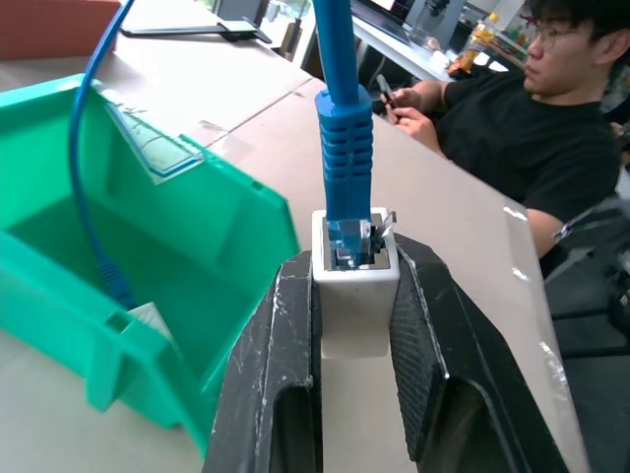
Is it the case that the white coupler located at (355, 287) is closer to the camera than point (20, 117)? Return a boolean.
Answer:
True
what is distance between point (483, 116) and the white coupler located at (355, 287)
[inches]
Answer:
About 37.1 inches.
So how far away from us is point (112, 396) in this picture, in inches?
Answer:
About 6.9 inches.
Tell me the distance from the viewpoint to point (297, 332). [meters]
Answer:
About 0.065 meters.
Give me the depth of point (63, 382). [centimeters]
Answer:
About 18.1 centimeters.
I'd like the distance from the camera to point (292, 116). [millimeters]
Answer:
About 504 millimeters.
